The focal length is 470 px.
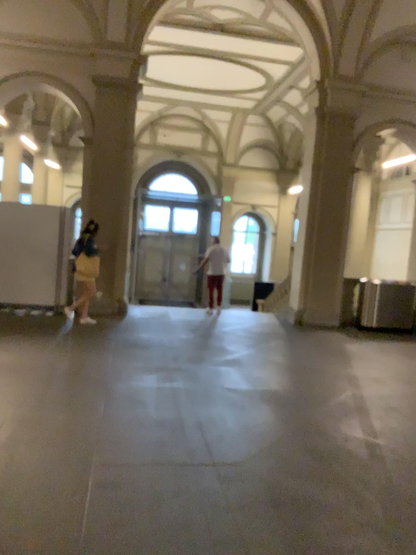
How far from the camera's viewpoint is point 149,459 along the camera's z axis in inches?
126

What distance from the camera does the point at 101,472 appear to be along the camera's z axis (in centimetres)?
297

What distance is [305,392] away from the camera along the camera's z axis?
16.0ft

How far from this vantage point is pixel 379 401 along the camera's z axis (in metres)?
4.80

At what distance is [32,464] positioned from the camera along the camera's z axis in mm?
3012

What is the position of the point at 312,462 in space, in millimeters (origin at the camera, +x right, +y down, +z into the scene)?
(738, 1330, 3354)

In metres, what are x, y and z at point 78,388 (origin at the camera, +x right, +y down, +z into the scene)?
(-1.24, 1.06, 4.45)

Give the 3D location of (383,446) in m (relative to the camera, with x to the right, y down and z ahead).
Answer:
(1.38, 1.35, 3.71)

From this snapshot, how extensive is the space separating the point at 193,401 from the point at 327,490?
1.68m

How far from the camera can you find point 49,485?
278 cm

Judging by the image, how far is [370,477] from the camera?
3.20 m

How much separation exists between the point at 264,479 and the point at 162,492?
686 millimetres

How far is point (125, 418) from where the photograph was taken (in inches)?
152

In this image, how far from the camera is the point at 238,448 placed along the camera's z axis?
11.4 feet
